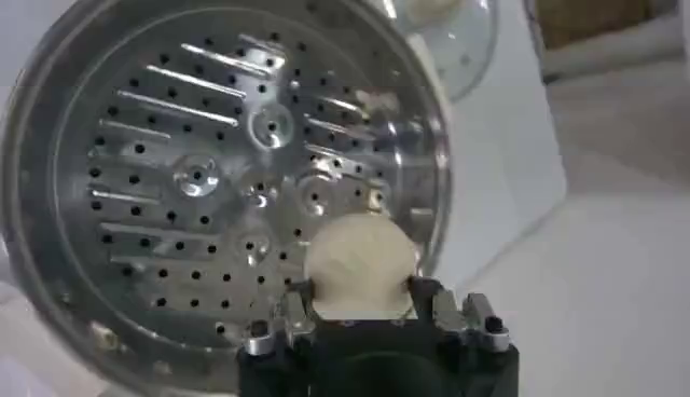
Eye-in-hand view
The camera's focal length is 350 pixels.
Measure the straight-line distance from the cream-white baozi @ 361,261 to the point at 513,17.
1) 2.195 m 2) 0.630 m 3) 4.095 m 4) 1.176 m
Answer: 2
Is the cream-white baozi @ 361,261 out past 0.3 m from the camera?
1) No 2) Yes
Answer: 1
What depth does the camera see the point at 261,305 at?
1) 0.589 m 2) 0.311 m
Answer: 2
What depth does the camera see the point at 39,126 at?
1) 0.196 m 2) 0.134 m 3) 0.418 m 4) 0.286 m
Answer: 1
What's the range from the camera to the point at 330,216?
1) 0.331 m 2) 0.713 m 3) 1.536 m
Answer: 1
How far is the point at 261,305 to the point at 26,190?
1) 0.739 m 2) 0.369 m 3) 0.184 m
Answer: 3
